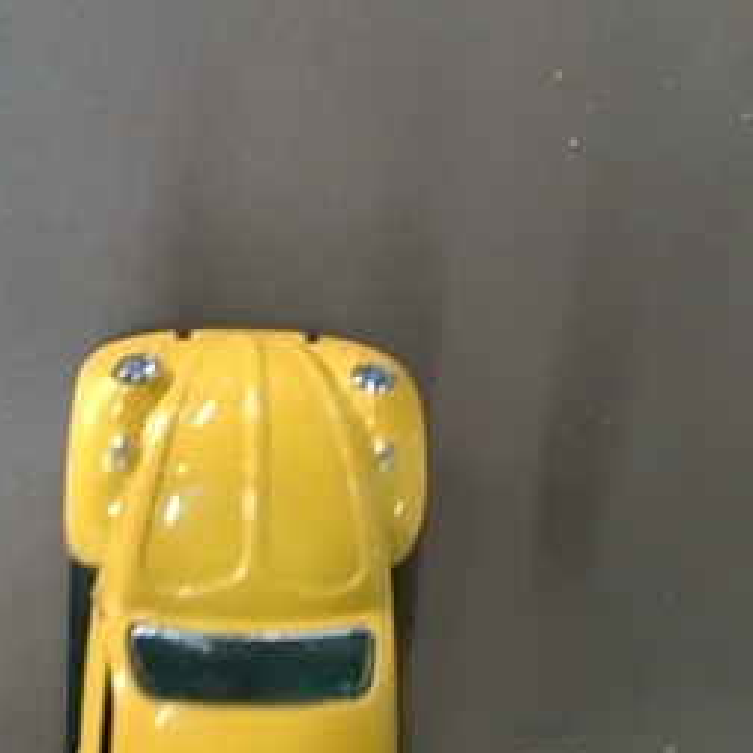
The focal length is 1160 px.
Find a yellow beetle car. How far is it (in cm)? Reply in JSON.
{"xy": [246, 470], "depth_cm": 14.2}
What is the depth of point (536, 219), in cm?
16.9
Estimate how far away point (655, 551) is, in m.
0.176
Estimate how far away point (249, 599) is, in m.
0.141
